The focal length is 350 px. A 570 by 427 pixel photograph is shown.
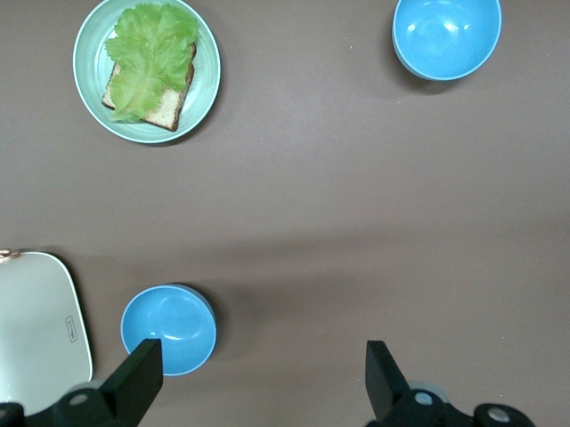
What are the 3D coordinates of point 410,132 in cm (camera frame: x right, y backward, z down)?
(17.6, -49.6, -12.2)

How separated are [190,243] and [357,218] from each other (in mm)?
255

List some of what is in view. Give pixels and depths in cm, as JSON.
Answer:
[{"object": "identical blue bowl", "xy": [448, 36], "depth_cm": 46.6}]

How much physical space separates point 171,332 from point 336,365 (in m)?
0.264

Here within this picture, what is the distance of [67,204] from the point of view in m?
0.519

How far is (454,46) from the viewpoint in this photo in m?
0.464

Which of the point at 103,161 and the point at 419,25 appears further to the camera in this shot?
the point at 103,161

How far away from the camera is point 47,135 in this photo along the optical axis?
0.505m

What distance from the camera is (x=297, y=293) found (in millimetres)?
533

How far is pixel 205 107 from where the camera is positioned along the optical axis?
47.9cm

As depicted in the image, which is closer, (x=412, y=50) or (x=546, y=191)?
(x=412, y=50)

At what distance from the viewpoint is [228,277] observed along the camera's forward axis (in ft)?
1.742

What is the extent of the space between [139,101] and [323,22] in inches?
10.87

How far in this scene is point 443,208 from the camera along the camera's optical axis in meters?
0.510

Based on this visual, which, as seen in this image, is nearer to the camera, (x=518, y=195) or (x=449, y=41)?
(x=449, y=41)

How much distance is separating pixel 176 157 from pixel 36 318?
28.0cm

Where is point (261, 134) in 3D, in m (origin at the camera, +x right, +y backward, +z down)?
(-0.038, -0.500, -0.120)

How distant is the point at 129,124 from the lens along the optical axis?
0.488 metres
